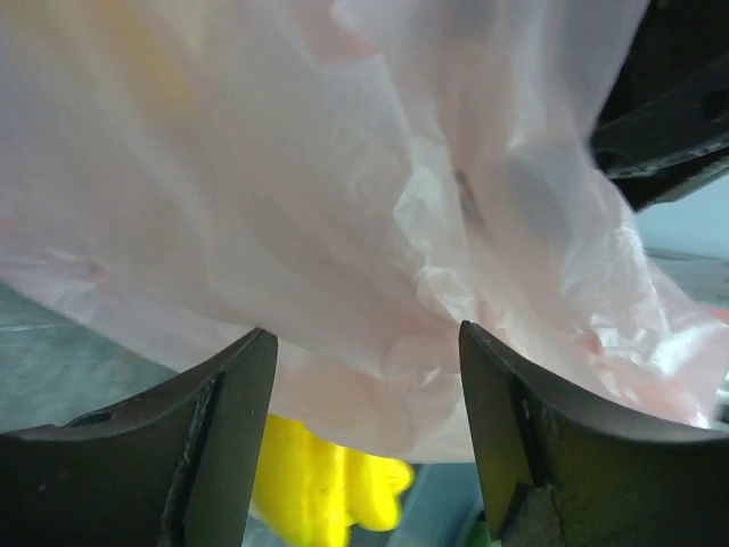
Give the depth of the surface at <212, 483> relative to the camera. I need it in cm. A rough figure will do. 9 centimeters
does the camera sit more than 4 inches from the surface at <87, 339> Yes
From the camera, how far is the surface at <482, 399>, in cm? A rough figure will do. 12 centimeters
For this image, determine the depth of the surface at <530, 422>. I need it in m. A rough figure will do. 0.08 meters
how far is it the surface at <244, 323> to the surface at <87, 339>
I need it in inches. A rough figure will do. 4 inches
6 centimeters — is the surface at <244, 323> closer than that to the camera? No
